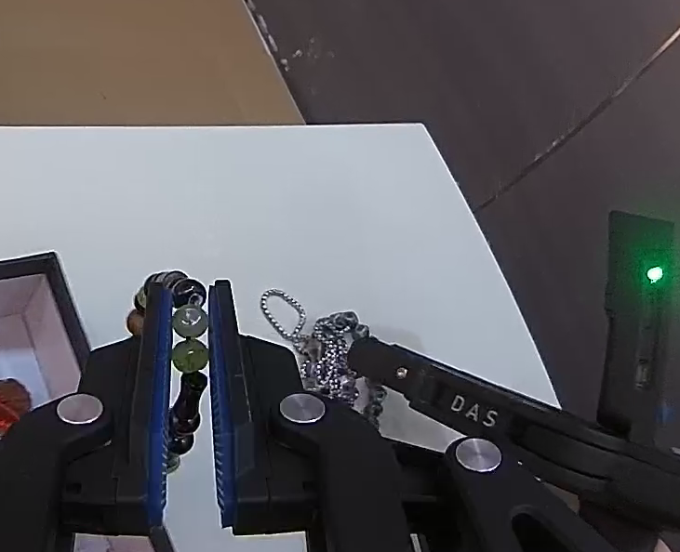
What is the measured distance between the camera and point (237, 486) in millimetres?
72

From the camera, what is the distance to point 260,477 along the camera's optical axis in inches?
2.93

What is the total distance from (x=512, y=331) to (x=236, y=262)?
0.738 feet

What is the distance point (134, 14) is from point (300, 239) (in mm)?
861

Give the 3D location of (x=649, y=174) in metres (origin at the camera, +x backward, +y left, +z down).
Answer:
(-0.657, -0.409, -0.103)

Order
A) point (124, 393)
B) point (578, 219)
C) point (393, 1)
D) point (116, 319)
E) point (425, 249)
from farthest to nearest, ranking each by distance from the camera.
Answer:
point (393, 1), point (578, 219), point (425, 249), point (116, 319), point (124, 393)

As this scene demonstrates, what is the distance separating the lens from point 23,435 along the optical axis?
67 mm

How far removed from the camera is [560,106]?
731mm

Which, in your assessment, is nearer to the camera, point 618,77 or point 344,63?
point 618,77

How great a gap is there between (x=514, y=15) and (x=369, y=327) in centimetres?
61.7

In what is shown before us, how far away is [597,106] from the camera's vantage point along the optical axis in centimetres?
69.1

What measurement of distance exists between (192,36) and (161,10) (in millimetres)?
85

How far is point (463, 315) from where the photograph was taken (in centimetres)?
39.4

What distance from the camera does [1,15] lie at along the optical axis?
0.773 metres

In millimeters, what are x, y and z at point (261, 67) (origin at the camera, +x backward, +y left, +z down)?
(-1101, 151, -422)

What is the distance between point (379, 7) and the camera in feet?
3.022

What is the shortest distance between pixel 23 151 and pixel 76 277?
7.2 cm

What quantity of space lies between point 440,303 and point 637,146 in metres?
0.458

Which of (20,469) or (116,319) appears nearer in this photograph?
(20,469)

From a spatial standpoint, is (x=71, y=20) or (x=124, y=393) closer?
(x=124, y=393)

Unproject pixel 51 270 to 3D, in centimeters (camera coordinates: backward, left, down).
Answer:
(-18.0, 9.8, 0.1)

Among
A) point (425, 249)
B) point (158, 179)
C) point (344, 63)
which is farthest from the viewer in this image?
point (344, 63)

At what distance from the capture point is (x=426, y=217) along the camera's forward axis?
414 millimetres
